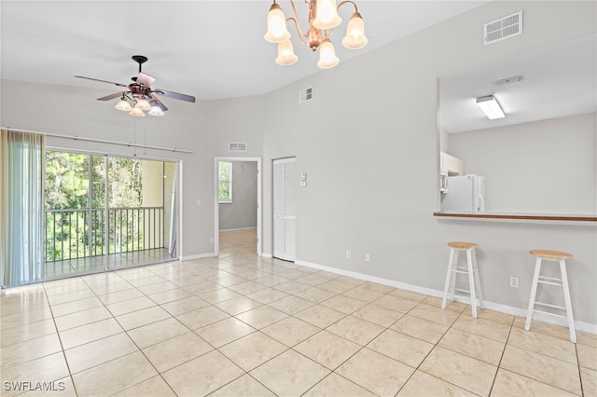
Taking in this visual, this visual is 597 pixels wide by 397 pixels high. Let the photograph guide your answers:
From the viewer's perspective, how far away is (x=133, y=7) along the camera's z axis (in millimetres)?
2949

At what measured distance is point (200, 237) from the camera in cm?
596

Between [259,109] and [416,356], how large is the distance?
5.26 m

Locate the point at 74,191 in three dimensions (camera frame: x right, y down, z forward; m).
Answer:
(-4.37, -0.14, 5.32)

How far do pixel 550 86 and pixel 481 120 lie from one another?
1.74 m

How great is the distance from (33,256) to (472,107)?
7728 millimetres

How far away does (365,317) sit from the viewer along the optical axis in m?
2.98

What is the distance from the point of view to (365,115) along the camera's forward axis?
4238 mm

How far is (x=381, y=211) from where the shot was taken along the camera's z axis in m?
4.06

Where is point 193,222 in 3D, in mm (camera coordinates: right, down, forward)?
(-2258, 512, 5883)

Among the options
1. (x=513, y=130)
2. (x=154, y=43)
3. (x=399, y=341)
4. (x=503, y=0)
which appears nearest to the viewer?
(x=399, y=341)

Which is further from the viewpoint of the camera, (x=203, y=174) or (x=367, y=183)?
(x=203, y=174)

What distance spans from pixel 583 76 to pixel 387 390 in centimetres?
470

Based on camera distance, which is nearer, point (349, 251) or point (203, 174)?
point (349, 251)

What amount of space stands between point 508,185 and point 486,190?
42 cm

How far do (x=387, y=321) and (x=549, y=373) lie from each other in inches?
49.7

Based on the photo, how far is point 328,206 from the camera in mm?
4766

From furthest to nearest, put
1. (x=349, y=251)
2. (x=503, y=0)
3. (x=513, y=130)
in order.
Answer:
(x=513, y=130)
(x=349, y=251)
(x=503, y=0)

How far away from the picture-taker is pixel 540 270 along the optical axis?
2885 mm

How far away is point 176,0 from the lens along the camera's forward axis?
286 centimetres

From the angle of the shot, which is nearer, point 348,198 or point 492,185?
point 348,198

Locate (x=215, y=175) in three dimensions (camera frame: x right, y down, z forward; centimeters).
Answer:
(-187, -51, 613)

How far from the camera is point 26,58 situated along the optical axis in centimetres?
372
